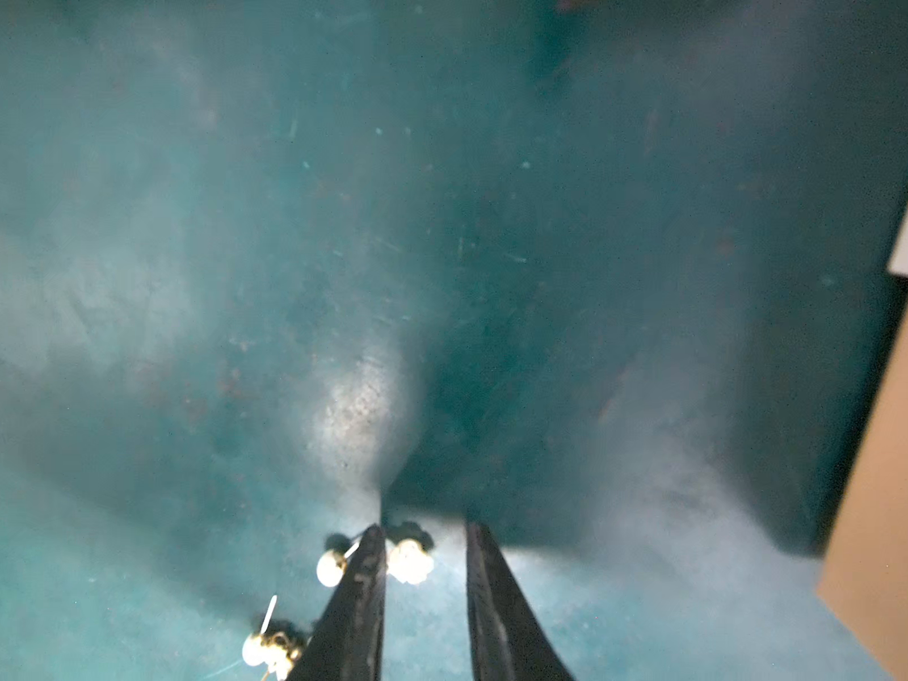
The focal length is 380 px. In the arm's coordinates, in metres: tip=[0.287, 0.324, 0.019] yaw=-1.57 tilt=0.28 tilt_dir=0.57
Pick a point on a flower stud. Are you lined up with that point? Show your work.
Flower stud: pixel (411, 560)
Going straight down, the gripper lands at: (433, 528)
Offset right in the picture ≈ -0.006 m
Offset up in the picture ≈ -0.009 m
Picture right, in the arm's axes = (cos(yaw), sin(yaw)) = (cos(-1.57), sin(-1.57)) = (0.001, -1.000)
Picture up, in the arm's axes = (-sin(yaw), cos(yaw)) = (1.000, 0.001)
Move = offset right × picture right + offset up × picture up = -0.006 × (0.001, -1.000) + (-0.009) × (1.000, 0.001) = (-0.009, 0.006) m
New position = tip + move = (0.287, 0.324) + (-0.009, 0.006) = (0.278, 0.330) m
Distance to move = √((-0.009)² + 0.006²) = 0.011 m
Lined up (within 0.02 m)? 0.011 < 0.02, so yes
